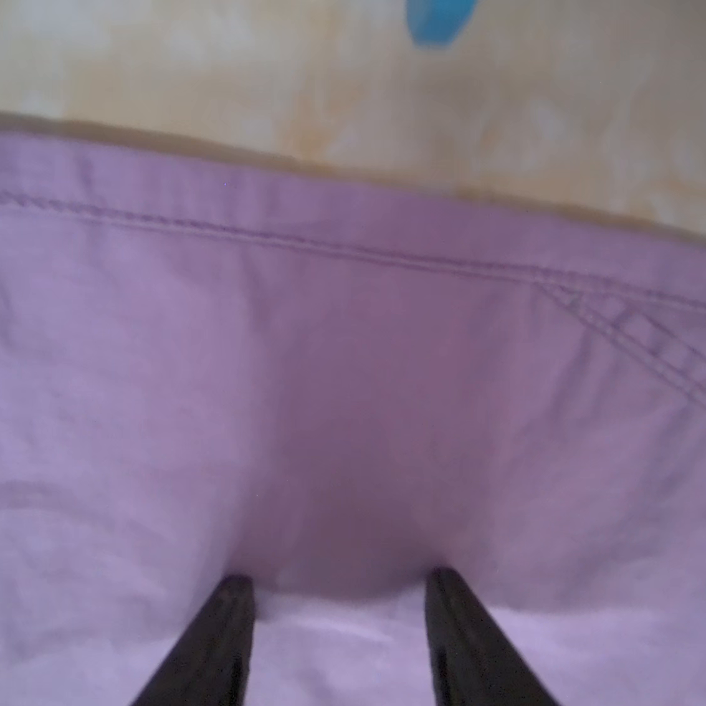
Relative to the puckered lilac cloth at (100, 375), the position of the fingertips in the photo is lower.
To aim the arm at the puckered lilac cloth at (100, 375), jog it 1.8 inches to the left and 2.0 inches up.
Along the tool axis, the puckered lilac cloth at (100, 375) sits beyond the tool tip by 0.4 inches.
